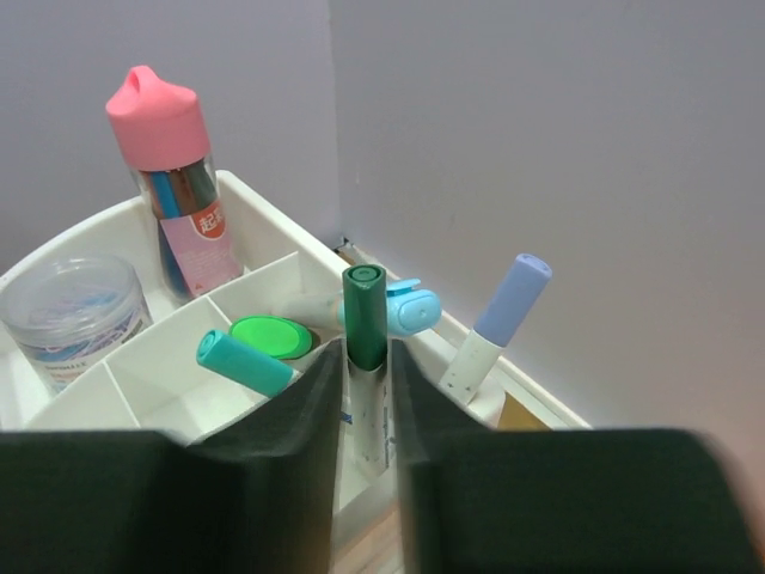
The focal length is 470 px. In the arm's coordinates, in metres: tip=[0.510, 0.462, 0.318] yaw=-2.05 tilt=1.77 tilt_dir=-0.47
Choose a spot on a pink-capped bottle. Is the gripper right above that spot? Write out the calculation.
Pink-capped bottle: pixel (155, 114)
Where the gripper would land: (366, 351)
Gap right in the picture ~ -0.102 m
Gap up in the picture ~ 0.115 m
Picture right, in the arm's axes = (cos(yaw), sin(yaw)) = (cos(-2.05), sin(-2.05)) = (-0.461, -0.887)
Picture up, in the arm's axes = (-sin(yaw), cos(yaw)) = (0.887, -0.461)
Move = gap right * picture right + gap up * picture up = -0.102 * (-0.461, -0.887) + 0.115 * (0.887, -0.461) = (0.149, 0.037) m
New position = tip + move = (0.510, 0.462) + (0.149, 0.037) = (0.659, 0.499) m
Length of the move = sqrt(0.149**2 + 0.037**2) = 0.154 m
Lined up (within 0.02 m)? 0.154 >= 0.02, so no
